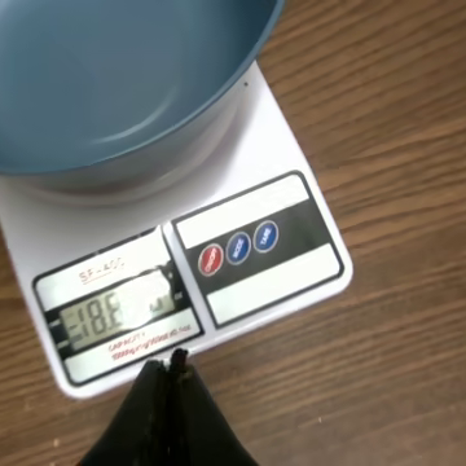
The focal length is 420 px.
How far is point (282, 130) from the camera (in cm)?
20.9
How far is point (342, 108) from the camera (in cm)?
23.4
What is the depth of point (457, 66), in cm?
23.5
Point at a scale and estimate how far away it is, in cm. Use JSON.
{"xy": [163, 272], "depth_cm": 20.1}
